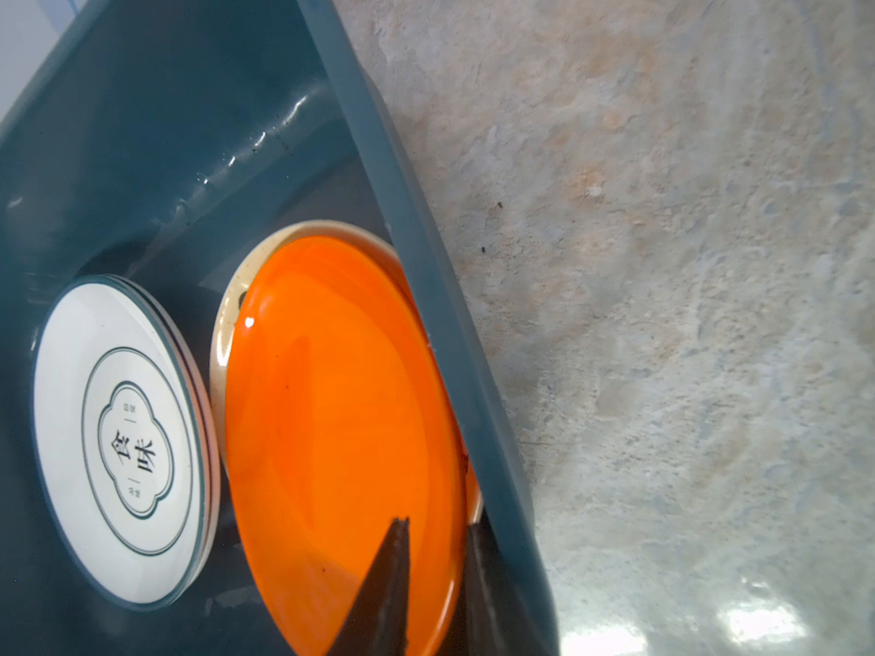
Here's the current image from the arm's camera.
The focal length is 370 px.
Would it be wrong to say the part of the plastic bin at x=165, y=142 is in the right half of the picture?
Answer:
Yes
Imagine arms parked at each side of the frame. Which arm, left or right, would need to stretch more to reach the cream plate at x=226, y=297?
Answer:
Right
